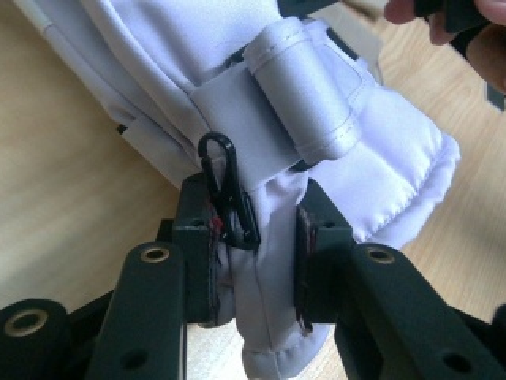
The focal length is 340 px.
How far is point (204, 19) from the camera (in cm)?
8.6
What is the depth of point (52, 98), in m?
0.164
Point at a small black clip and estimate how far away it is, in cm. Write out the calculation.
Position in the image: (230, 200)
Edges: (211, 132), (244, 249)
Span in pixels = √((244 − 211)² + (249 − 132)²) = 122 px
Real span ≈ 3.1 cm
Distance from the camera = focal length × real span ÷ span in pixels = 340 × 3.1 ÷ 122 = 8.6 cm
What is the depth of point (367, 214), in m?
0.103
